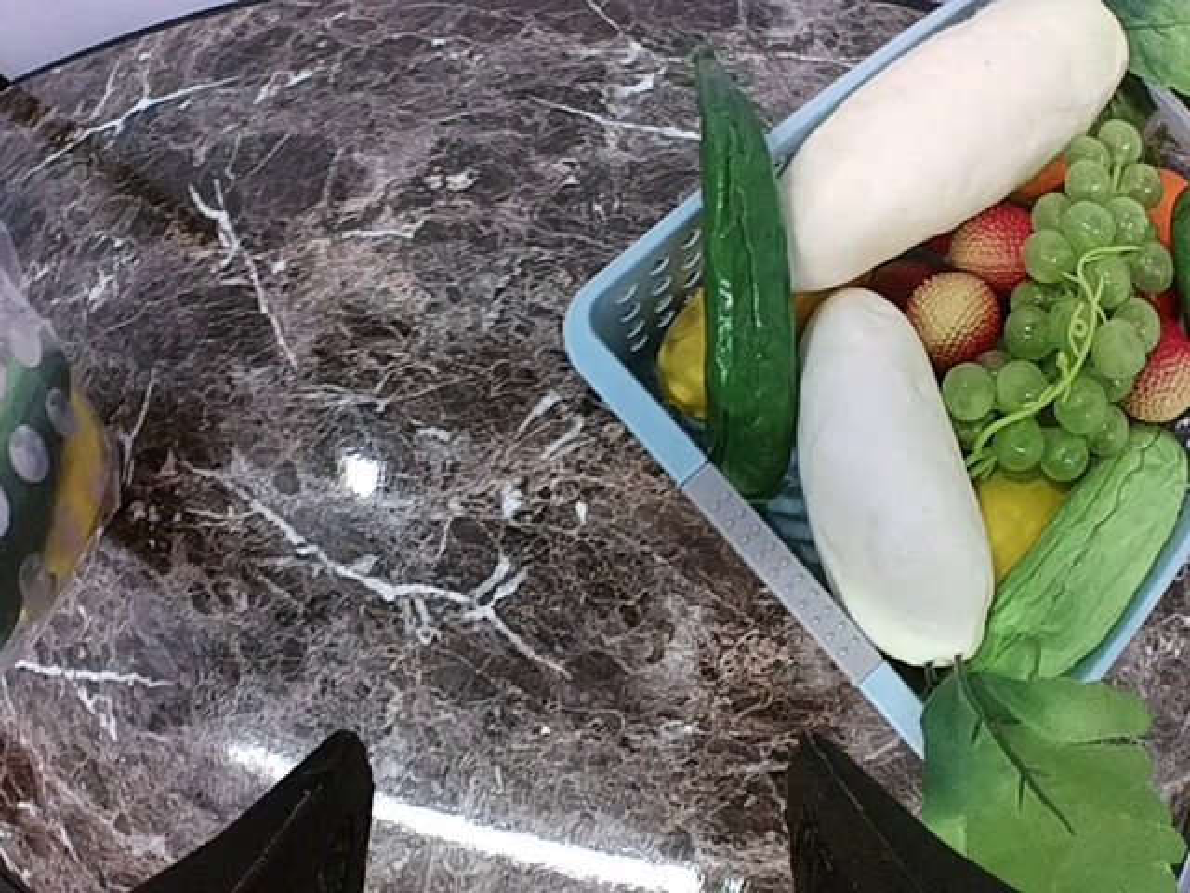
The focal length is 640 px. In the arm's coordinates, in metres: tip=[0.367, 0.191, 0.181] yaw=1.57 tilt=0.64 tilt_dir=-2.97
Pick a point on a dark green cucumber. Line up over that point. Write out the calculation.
Dark green cucumber: at (748, 279)
Going straight down, the gripper lands at: (632, 646)
Offset right in the picture ≈ 0.042 m
Offset up in the picture ≈ 0.116 m
Picture right, in the arm's axes = (cos(yaw), sin(yaw)) = (cos(1.57), sin(1.57)) = (0.001, 1.000)
Picture up, in the arm's axes = (-sin(yaw), cos(yaw)) = (-1.000, 0.001)
Move = offset right × picture right + offset up × picture up = 0.042 × (0.001, 1.000) + 0.116 × (-1.000, 0.001) = (-0.116, 0.042) m
New position = tip + move = (0.367, 0.191) + (-0.116, 0.042) = (0.251, 0.233) m
Length of the move = √((-0.116)² + 0.042²) = 0.123 m
Lined up before the move (within 0.02 m)? 0.123 ≥ 0.02, so no
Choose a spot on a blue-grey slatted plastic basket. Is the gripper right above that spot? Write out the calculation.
Blue-grey slatted plastic basket: at (781, 559)
Going straight down, the gripper lands at: (632, 646)
Offset right in the picture ≈ 0.047 m
Offset up in the picture ≈ 0.034 m
Picture right, in the arm's axes = (cos(yaw), sin(yaw)) = (cos(1.57), sin(1.57)) = (0.001, 1.000)
Picture up, in the arm's axes = (-sin(yaw), cos(yaw)) = (-1.000, 0.001)
Move = offset right × picture right + offset up × picture up = 0.047 × (0.001, 1.000) + 0.034 × (-1.000, 0.001) = (-0.034, 0.047) m
New position = tip + move = (0.367, 0.191) + (-0.034, 0.047) = (0.333, 0.238) m
Length of the move = √((-0.034)² + 0.047²) = 0.058 m
Lined up (within 0.02 m)? 0.058 ≥ 0.02, so no
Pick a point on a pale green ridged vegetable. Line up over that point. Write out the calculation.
Pale green ridged vegetable: at (1097, 559)
Going straight down, the gripper lands at: (632, 646)
Offset right in the picture ≈ 0.152 m
Offset up in the picture ≈ 0.026 m
Picture right, in the arm's axes = (cos(yaw), sin(yaw)) = (cos(1.57), sin(1.57)) = (0.001, 1.000)
Picture up, in the arm's axes = (-sin(yaw), cos(yaw)) = (-1.000, 0.001)
Move = offset right × picture right + offset up × picture up = 0.152 × (0.001, 1.000) + 0.026 × (-1.000, 0.001) = (-0.026, 0.152) m
New position = tip + move = (0.367, 0.191) + (-0.026, 0.152) = (0.341, 0.343) m
Length of the move = √((-0.026)² + 0.152²) = 0.154 m
Lined up before the move (within 0.02 m)? 0.154 ≥ 0.02, so no
